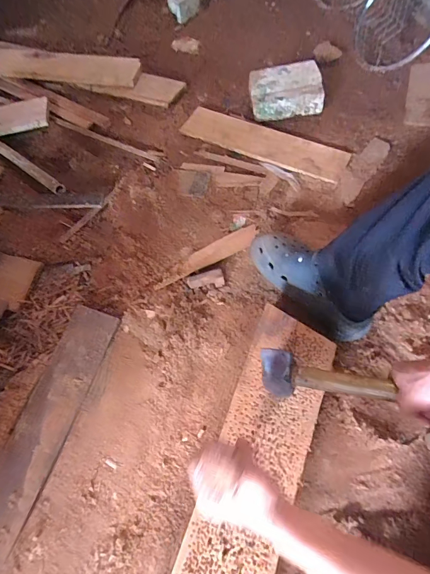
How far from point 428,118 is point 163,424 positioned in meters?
0.932

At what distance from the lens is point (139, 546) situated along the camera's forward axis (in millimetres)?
533

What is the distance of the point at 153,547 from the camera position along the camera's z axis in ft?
1.746

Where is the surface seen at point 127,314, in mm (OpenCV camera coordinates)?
(-167, 52, 684)

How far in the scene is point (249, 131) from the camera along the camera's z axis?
0.902 m

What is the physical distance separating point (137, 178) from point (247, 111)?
1.168ft

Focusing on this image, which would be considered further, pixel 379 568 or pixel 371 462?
pixel 371 462

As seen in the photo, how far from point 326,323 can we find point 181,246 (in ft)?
1.098

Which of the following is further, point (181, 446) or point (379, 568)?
point (181, 446)

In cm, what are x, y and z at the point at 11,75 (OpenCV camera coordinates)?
(-58.7, -60.9, 103.8)

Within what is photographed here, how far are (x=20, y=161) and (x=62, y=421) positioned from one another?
2.103ft

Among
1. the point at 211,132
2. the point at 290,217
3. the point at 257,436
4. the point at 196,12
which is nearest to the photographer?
the point at 257,436

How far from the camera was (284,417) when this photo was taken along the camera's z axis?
0.526m

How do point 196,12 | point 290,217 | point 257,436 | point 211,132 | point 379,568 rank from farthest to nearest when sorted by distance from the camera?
point 196,12
point 211,132
point 290,217
point 257,436
point 379,568

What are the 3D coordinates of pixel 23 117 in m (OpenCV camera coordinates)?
(-0.496, -0.439, 0.935)

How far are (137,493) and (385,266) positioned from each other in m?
0.518

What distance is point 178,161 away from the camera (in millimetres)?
879

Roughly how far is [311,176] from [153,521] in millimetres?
730

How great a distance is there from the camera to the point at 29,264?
763 millimetres

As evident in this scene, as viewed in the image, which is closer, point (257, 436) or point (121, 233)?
point (257, 436)

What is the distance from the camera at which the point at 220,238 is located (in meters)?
0.770

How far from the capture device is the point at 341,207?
2.536ft

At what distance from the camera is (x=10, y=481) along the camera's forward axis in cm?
55.0
